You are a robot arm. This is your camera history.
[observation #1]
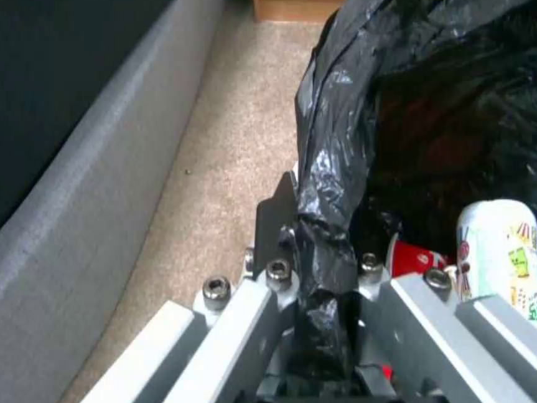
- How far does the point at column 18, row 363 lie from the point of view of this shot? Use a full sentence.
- The distance from the camera to the point at column 18, row 363 is 12.5 inches.
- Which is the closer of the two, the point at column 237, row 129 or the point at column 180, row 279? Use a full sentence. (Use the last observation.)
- Out of the point at column 237, row 129 and the point at column 180, row 279, closest to the camera is the point at column 180, row 279.
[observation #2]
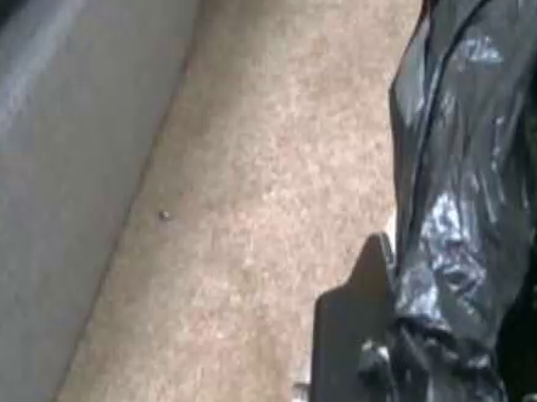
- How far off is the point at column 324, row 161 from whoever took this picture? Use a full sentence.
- From the viewpoint of this photo, the point at column 324, row 161 is 23.0 inches away.
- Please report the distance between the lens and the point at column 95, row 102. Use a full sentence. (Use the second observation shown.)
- The distance between the lens and the point at column 95, row 102 is 19.9 inches.
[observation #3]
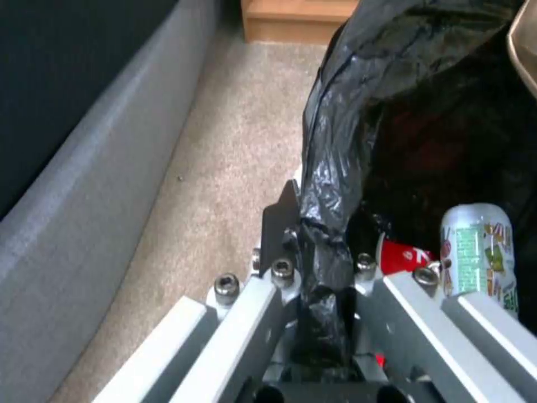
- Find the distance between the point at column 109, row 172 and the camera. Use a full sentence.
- The scene depth at the point at column 109, row 172 is 15.7 inches.
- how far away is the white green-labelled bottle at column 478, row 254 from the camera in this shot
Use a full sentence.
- Measured from the camera, the white green-labelled bottle at column 478, row 254 is 8.0 inches away.
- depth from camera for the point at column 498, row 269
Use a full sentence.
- From where the picture was taken, the point at column 498, row 269 is about 7.7 inches away.
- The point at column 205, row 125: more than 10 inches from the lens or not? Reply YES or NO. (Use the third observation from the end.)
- YES
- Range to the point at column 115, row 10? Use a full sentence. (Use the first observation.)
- Looking through the camera, the point at column 115, row 10 is about 15.3 inches away.
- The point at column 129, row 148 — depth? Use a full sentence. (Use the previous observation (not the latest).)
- Seen from the camera, the point at column 129, row 148 lies at a depth of 22.4 inches.
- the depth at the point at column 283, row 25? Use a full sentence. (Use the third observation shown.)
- From the lens, the point at column 283, row 25 is about 30.6 inches away.
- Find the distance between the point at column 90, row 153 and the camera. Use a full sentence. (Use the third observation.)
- Looking through the camera, the point at column 90, row 153 is about 14.2 inches away.
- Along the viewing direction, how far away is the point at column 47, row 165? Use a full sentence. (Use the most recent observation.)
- Measured from the camera, the point at column 47, row 165 is 13.1 inches away.
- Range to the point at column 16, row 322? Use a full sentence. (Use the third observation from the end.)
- The range from the camera to the point at column 16, row 322 is 11.9 inches.
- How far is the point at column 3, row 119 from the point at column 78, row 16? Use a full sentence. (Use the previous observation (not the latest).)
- The point at column 3, row 119 and the point at column 78, row 16 are 3.8 inches apart.
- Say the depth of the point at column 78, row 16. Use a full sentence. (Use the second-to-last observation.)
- The camera sees the point at column 78, row 16 at a depth of 18.5 inches.
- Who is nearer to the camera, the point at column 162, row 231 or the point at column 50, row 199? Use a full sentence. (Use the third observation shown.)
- Between the point at column 162, row 231 and the point at column 50, row 199, the one more in the foreground is the point at column 50, row 199.
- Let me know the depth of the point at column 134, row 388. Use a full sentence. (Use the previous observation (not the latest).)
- The point at column 134, row 388 is at a depth of 18.9 inches.
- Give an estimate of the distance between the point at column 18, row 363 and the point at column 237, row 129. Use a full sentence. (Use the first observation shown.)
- Taking depth into account, the point at column 18, row 363 and the point at column 237, row 129 are 17.3 inches apart.
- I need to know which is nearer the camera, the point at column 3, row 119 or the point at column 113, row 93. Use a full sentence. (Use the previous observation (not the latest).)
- Checking the point at column 3, row 119 against the point at column 113, row 93, the one with less depth is the point at column 3, row 119.
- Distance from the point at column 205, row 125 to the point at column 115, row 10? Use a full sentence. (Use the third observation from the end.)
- The segment joining the point at column 115, row 10 and the point at column 205, row 125 has a length of 10.4 inches.
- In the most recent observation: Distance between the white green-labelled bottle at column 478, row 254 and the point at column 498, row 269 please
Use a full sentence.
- Taking depth into account, the white green-labelled bottle at column 478, row 254 and the point at column 498, row 269 are 0.5 inches apart.
